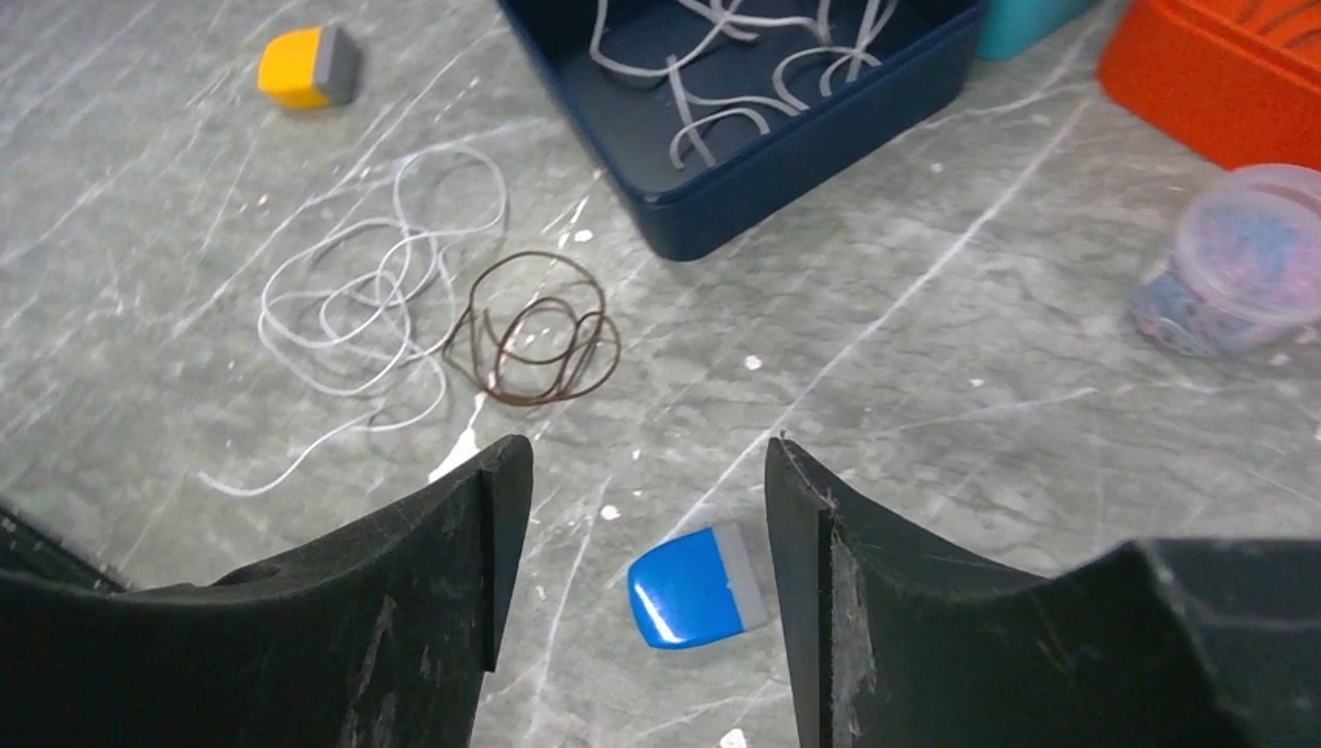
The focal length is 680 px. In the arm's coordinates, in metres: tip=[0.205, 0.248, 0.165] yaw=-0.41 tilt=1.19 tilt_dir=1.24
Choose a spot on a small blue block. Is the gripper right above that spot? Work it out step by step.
Small blue block: at (695, 586)
Spot straight below the gripper: (724, 517)
Error right in the image: about -0.011 m
Error up in the image: about -0.027 m
Image right, in the arm's axes = (cos(yaw), sin(yaw)) = (cos(-0.41), sin(-0.41)) = (0.917, -0.399)
Image up, in the arm's axes = (-sin(yaw), cos(yaw)) = (0.399, 0.917)
Move = error right * image right + error up * image up = -0.011 * (0.917, -0.399) + (-0.027) * (0.399, 0.917) = (-0.021, -0.020) m
Goal = tip + move = (0.205, 0.248) + (-0.021, -0.020) = (0.184, 0.228) m
Length of the move = sqrt((-0.021)^2 + (-0.020)^2) = 0.029 m
Lined up (within 0.02 m)? 0.029 >= 0.02, so no
